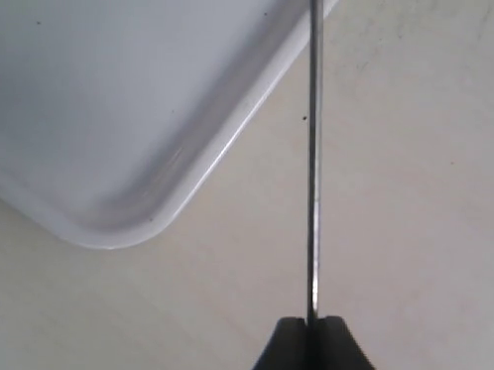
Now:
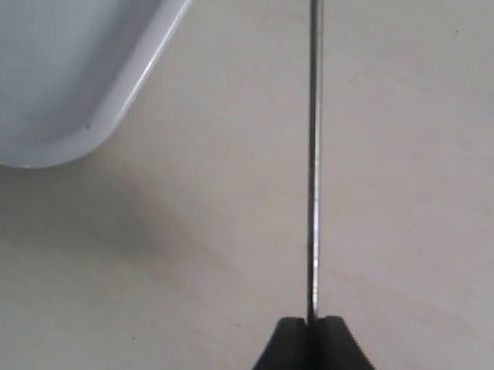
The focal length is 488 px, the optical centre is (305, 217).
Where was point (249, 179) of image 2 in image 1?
[274, 267]
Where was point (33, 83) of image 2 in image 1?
[107, 178]
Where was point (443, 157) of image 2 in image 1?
[434, 262]
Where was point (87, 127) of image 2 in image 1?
[149, 217]
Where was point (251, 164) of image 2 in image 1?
[277, 255]
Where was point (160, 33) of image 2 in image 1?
[215, 148]
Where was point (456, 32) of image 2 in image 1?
[451, 163]
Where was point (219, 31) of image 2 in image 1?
[262, 148]
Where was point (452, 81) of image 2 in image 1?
[445, 202]
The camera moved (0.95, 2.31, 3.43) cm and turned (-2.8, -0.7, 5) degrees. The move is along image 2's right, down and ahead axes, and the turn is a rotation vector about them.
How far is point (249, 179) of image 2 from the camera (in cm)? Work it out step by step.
In image 1: (274, 267)
Lens distortion: small
With the camera's turn undone = (274, 267) rotated by (2.8, 0.7, -5) degrees = (284, 245)
Parallax in y = 245 - 179 = 66 px
Pixels from centre = 245 - 217 = 28 px
Depth = (focal length · move down - pixels from centre · move ahead) / parallax = (488 · 2.31 - 28 · 3.43) / 66 = (1127.28 - 96.04) / 66 = 1031.24 / 66 = 15.6 cm
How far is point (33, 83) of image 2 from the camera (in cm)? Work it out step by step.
In image 1: (107, 178)
Lens distortion: small
With the camera's turn undone = (107, 178) rotated by (2.8, 0.7, -5) degrees = (109, 171)
Parallax in y = 171 - 83 = 88 px
Pixels from centre = 171 - 217 = -46 px
Depth = (focal length · move down - pixels from centre · move ahead) / parallax = (488 · 2.31 - (-46) · 3.43) / 88 = (1127.28 - (-157.78)) / 88 = 1285.06 / 88 = 14.6 cm
